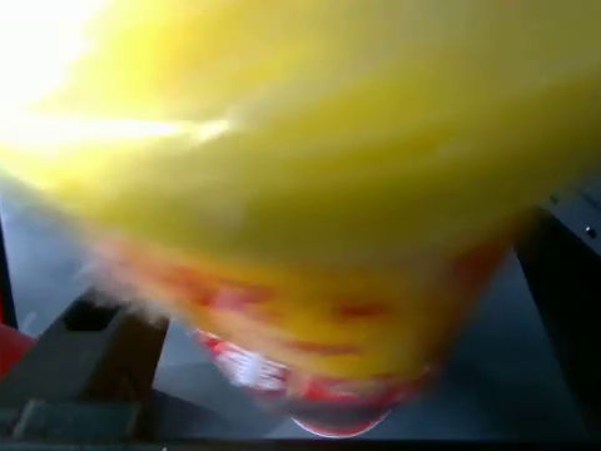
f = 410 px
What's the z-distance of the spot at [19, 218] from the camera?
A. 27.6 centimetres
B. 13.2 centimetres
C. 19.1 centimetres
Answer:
A
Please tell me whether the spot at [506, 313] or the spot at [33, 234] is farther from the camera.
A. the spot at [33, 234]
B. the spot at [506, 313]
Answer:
A
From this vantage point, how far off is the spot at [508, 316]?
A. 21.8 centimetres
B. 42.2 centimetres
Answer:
A
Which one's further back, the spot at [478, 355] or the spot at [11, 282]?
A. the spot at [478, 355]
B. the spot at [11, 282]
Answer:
B
